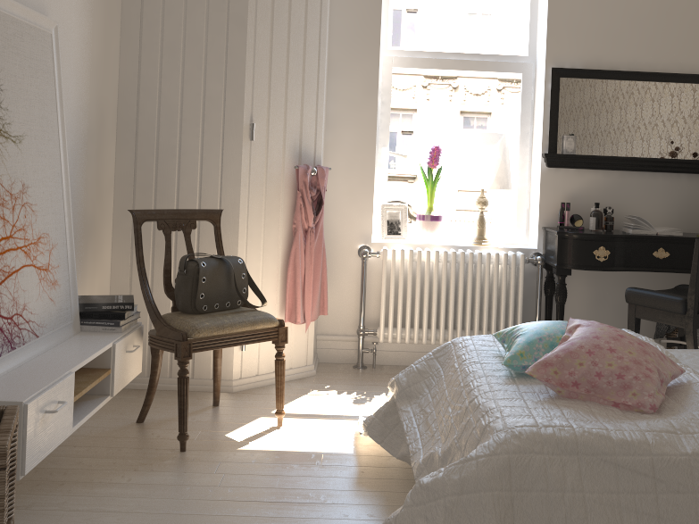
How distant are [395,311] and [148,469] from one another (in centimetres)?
193

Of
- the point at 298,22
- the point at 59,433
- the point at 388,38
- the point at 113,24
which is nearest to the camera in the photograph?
the point at 59,433

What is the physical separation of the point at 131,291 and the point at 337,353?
4.10 ft

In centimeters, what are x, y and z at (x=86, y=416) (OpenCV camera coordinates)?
(-86, 50, 270)

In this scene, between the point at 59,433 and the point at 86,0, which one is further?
the point at 86,0

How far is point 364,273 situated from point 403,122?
0.96m

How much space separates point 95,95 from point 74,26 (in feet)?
1.25

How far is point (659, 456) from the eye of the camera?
180cm

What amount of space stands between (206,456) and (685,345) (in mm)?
2428

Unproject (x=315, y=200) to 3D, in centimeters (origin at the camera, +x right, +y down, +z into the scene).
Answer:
(-18, -33, 417)

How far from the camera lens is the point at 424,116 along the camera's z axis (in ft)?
15.3

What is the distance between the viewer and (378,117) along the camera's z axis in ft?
15.4

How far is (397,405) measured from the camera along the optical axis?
2.85 meters

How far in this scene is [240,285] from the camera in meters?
3.42

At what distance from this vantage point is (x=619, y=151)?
4.41m

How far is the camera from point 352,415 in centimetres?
363

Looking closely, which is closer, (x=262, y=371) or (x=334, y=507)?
(x=334, y=507)

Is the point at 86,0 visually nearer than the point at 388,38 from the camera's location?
Yes

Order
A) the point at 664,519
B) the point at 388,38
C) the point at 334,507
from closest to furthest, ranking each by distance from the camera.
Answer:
1. the point at 664,519
2. the point at 334,507
3. the point at 388,38

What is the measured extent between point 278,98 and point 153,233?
900 mm

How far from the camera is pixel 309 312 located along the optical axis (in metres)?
4.15

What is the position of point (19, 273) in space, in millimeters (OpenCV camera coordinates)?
(-1049, 32, 2578)

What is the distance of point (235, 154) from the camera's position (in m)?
3.82
